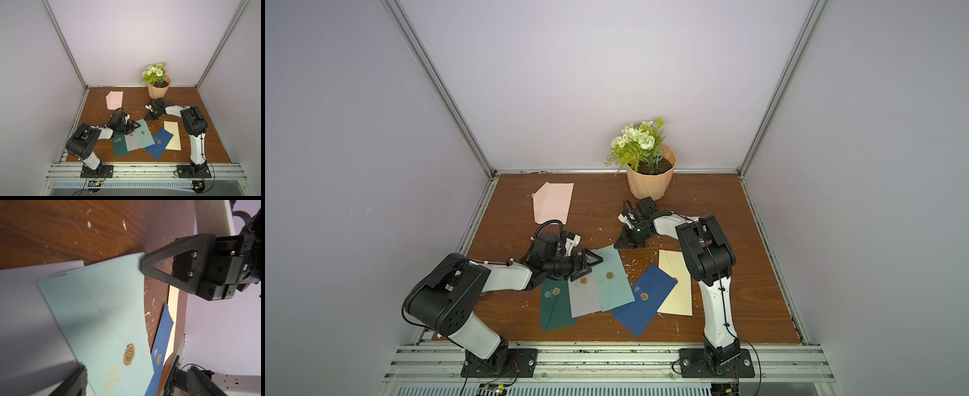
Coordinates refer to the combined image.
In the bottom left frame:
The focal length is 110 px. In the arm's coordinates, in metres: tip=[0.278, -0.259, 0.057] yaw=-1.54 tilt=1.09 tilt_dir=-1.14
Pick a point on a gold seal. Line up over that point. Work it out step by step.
Gold seal: at (129, 354)
Where the gripper would land: (102, 354)
Offset right in the picture ≈ 0.046 m
Offset up in the picture ≈ -0.023 m
Picture right, in the arm's axes = (cos(yaw), sin(yaw)) = (cos(-1.54), sin(-1.54)) = (0.031, -1.000)
Picture up, in the arm's axes = (-sin(yaw), cos(yaw)) = (1.000, 0.031)
Move = offset right · picture right + offset up · picture up = 0.046 · (0.031, -1.000) + (-0.023) · (1.000, 0.031) = (-0.022, -0.047) m
Goal = tip + move = (0.278, -0.259) + (-0.022, -0.047) = (0.256, -0.306) m
Distance to move = √((-0.022)² + (-0.047)²) = 0.052 m
Lined up before the move (within 0.02 m)? 0.052 ≥ 0.02, so no
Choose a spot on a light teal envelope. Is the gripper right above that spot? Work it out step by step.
Light teal envelope: at (99, 306)
Where the gripper would land: (102, 354)
Offset right in the picture ≈ -0.004 m
Offset up in the picture ≈ 0.045 m
Picture right, in the arm's axes = (cos(yaw), sin(yaw)) = (cos(-1.54), sin(-1.54)) = (0.031, -1.000)
Picture up, in the arm's axes = (-sin(yaw), cos(yaw)) = (1.000, 0.031)
Move = offset right · picture right + offset up · picture up = -0.004 · (0.031, -1.000) + 0.045 · (1.000, 0.031) = (0.045, 0.005) m
Goal = tip + move = (0.278, -0.259) + (0.045, 0.005) = (0.323, -0.254) m
Distance to move = √(0.045² + 0.005²) = 0.045 m
Lined up (within 0.02 m)? 0.045 ≥ 0.02, so no
